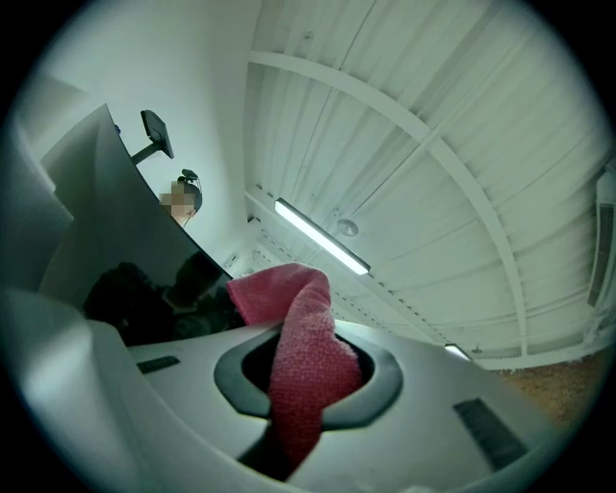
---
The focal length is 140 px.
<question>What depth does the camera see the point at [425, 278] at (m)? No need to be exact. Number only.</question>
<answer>1.5</answer>
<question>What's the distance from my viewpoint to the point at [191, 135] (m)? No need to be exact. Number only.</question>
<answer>0.8</answer>
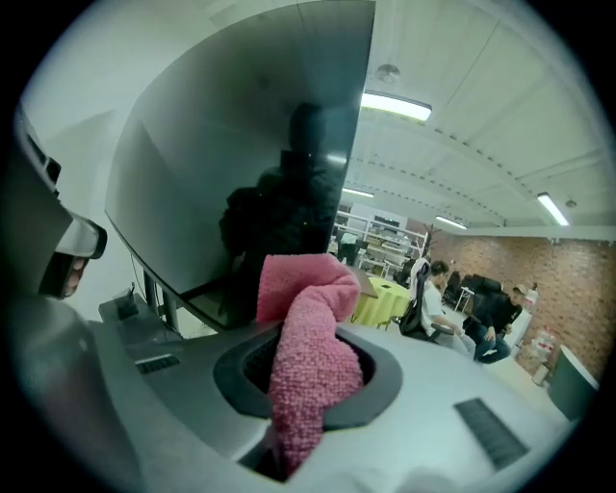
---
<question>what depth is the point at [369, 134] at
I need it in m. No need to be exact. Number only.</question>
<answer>2.0</answer>
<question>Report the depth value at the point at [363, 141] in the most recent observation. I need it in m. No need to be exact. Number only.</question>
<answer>2.2</answer>
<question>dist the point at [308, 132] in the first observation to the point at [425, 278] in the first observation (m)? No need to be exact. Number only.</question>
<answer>2.1</answer>
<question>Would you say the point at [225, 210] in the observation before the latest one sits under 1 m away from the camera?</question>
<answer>no</answer>
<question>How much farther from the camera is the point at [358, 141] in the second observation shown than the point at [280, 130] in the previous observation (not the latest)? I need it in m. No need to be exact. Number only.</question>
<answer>1.0</answer>
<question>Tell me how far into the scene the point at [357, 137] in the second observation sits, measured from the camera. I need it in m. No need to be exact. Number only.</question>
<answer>2.2</answer>
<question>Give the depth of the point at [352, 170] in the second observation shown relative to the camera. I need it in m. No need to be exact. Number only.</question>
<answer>3.3</answer>
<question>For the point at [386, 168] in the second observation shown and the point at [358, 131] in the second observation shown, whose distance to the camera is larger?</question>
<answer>point at [386, 168] in the second observation shown</answer>
